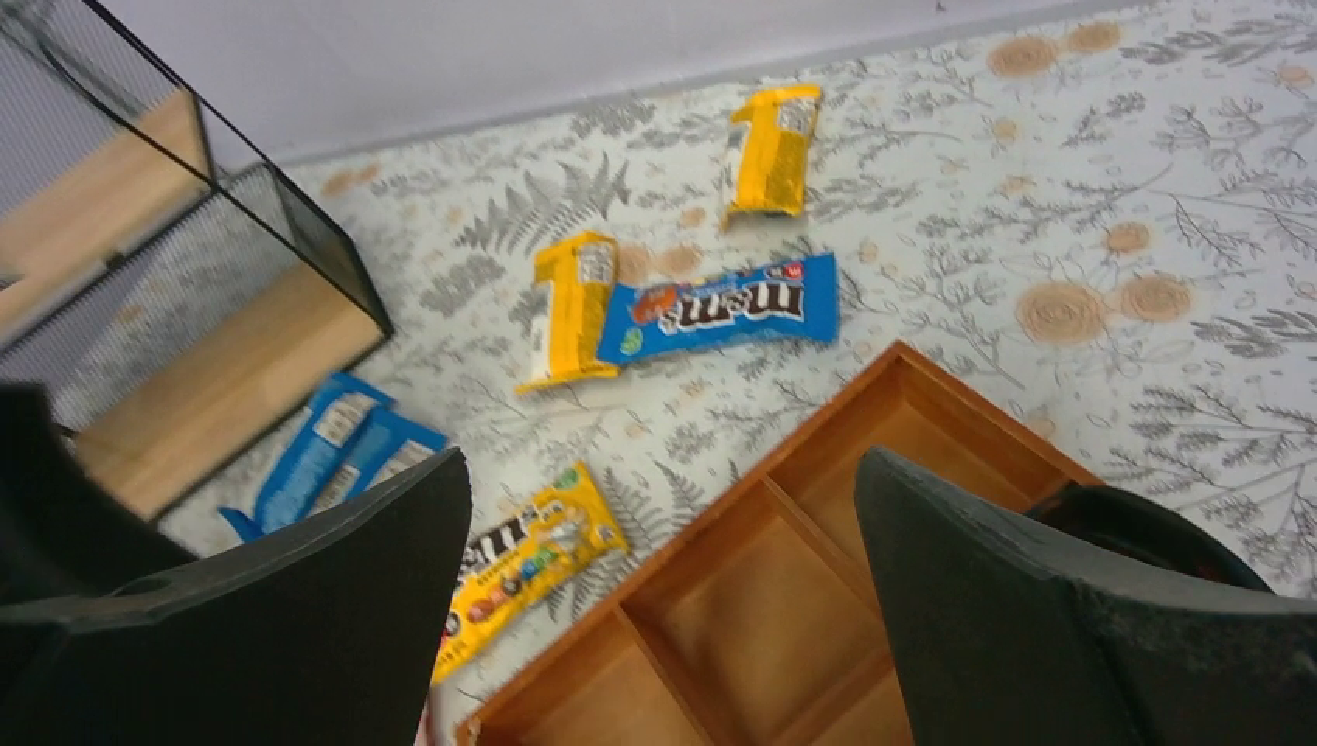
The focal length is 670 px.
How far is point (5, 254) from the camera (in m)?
0.42
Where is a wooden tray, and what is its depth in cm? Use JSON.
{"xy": [729, 651], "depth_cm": 30.2}
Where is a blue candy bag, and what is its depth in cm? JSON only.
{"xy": [761, 303], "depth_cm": 36.9}
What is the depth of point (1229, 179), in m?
0.34
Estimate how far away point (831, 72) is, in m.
0.49
